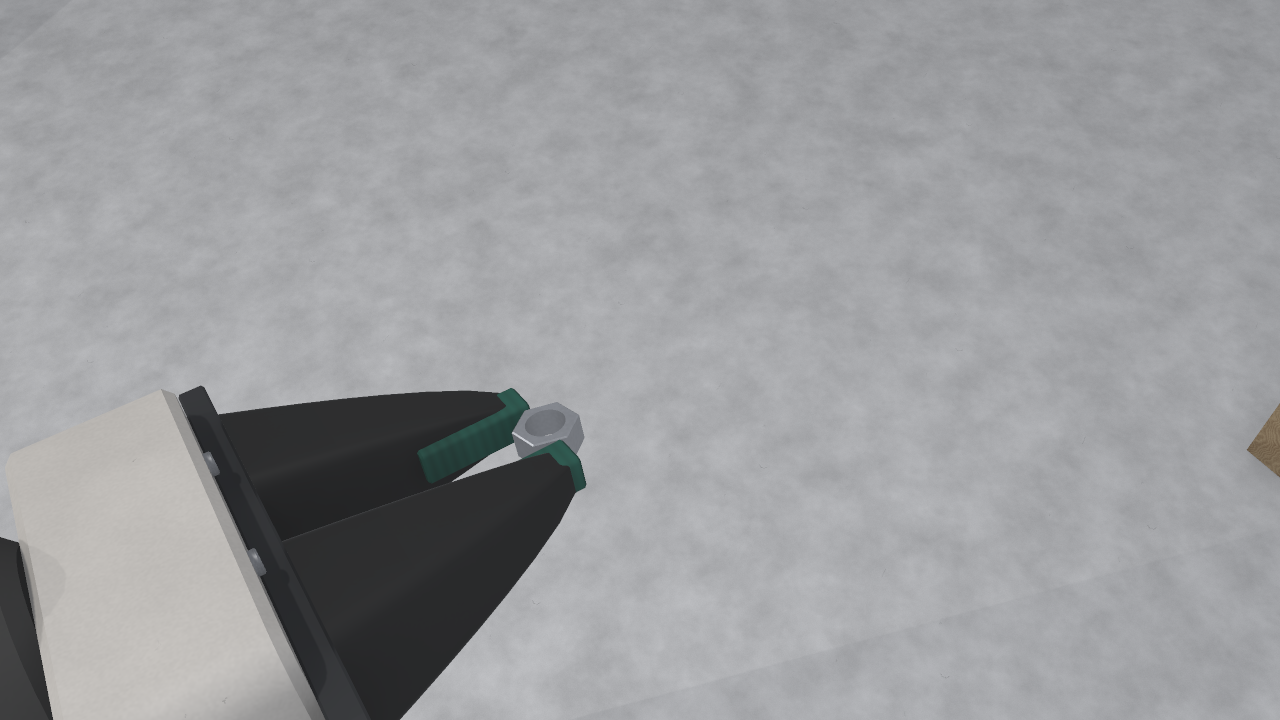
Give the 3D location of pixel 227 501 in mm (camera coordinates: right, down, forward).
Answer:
(-81, 28, 222)

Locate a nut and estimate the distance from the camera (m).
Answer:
(546, 424), 0.246 m

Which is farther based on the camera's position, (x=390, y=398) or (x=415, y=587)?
(x=390, y=398)

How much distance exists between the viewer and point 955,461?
1.383m

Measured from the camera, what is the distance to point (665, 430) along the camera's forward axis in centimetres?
142.5

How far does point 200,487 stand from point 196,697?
4.9cm

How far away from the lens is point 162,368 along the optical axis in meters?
1.512

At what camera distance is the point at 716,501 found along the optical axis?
4.459 ft

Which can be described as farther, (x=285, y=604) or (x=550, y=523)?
(x=550, y=523)

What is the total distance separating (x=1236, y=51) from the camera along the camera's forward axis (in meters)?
1.854

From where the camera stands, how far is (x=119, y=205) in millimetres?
1710

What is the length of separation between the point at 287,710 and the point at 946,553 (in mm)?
1215

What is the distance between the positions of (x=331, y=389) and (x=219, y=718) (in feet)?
4.447

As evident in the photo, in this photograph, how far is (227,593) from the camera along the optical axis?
18.3 centimetres

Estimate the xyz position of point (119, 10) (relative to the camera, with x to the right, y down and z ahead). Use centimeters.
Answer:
(-93.4, -62.7, 202.3)

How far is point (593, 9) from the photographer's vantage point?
77.96 inches

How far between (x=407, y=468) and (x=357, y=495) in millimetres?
12
